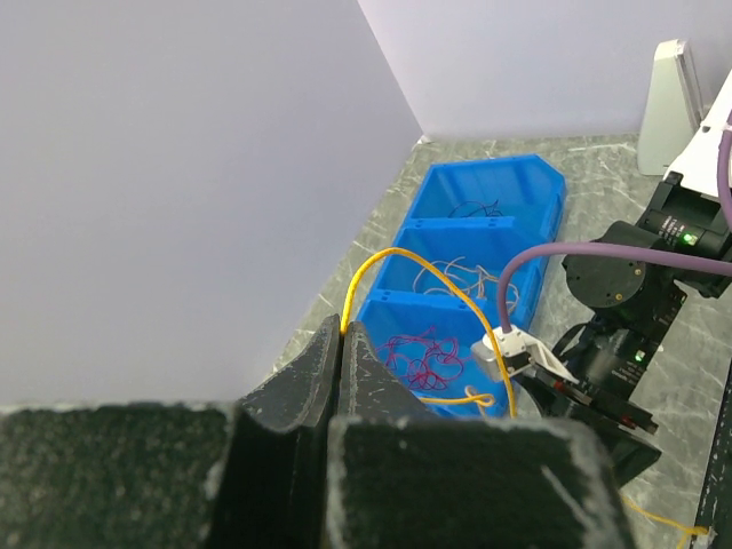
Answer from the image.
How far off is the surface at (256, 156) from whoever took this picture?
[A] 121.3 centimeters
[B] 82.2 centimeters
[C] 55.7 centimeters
B
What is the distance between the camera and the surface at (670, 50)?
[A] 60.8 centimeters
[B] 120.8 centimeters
A
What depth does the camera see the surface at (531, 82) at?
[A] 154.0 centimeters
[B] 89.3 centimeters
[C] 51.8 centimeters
B
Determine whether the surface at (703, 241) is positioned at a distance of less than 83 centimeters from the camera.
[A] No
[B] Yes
B
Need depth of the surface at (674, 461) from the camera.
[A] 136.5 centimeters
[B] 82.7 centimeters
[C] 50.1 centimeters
C
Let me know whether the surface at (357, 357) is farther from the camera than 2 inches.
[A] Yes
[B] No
A
